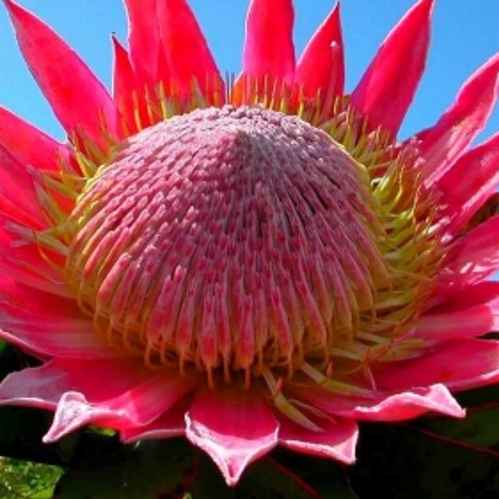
The direct distance between the flower center dome located at (229, 242) and the pink petal located at (16, 322) works out to 6 cm.
A gripper closing on the flower center dome located at (229, 242) needs an opening of about 9 cm.
From the lens, the pink petal located at (16, 322) is about 37 cm away.
